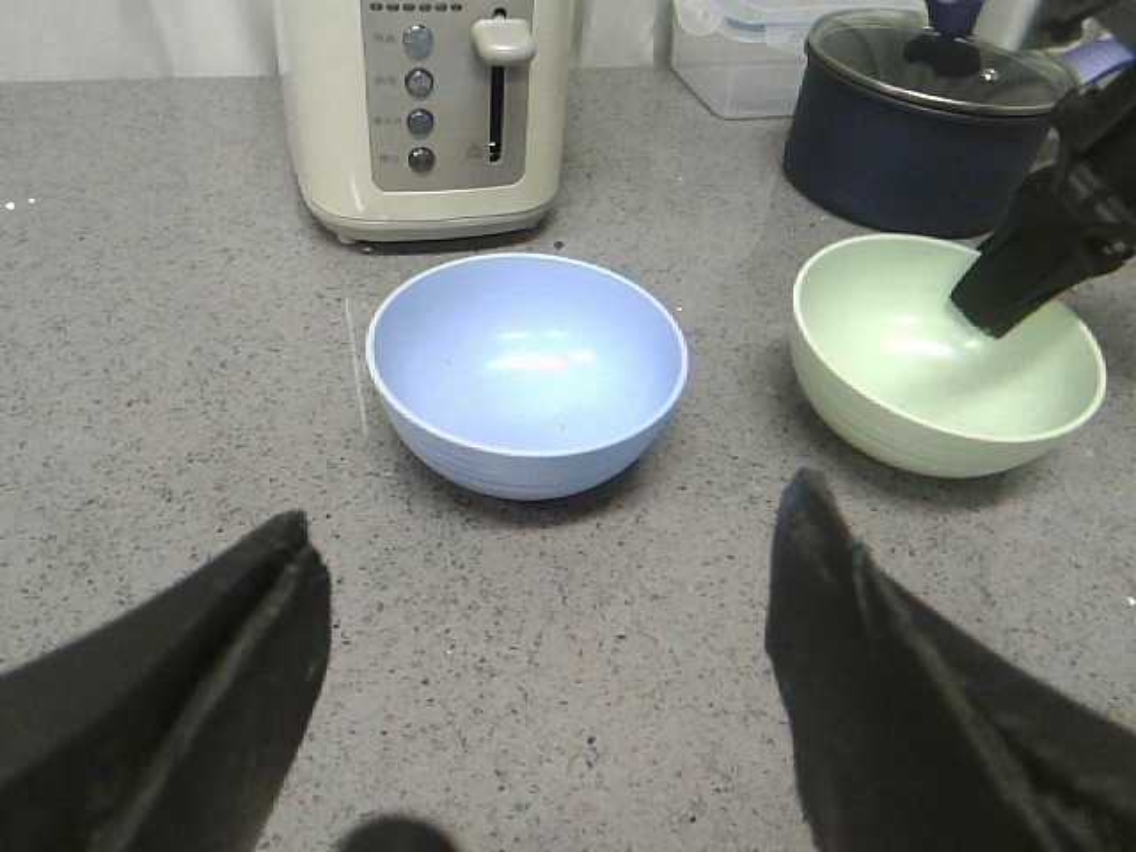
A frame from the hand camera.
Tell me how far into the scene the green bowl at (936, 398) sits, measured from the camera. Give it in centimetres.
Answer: The green bowl at (936, 398) sits about 43 cm away.
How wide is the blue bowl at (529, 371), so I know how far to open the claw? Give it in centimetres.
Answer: Roughly 13 cm.
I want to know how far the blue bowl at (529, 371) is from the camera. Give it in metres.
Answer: 0.41 m.
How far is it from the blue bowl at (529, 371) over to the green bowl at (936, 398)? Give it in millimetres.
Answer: My estimate is 201 mm.
